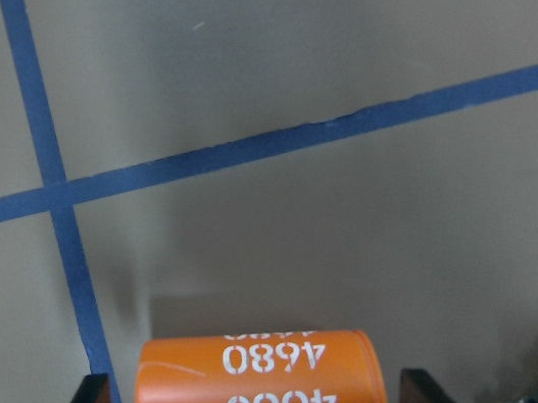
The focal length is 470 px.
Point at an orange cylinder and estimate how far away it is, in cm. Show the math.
Pixel: (285, 394)
Edge pixels: (136, 393), (385, 393)
Apparent span = 385 - 136 = 249 px
Actual span ≈ 8.0 cm
Depth = focal length * actual span / apparent span = 470 * 8.0 / 249 = 15.1 cm
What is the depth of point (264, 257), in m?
0.193
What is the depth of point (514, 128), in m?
0.189
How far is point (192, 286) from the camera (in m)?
0.194
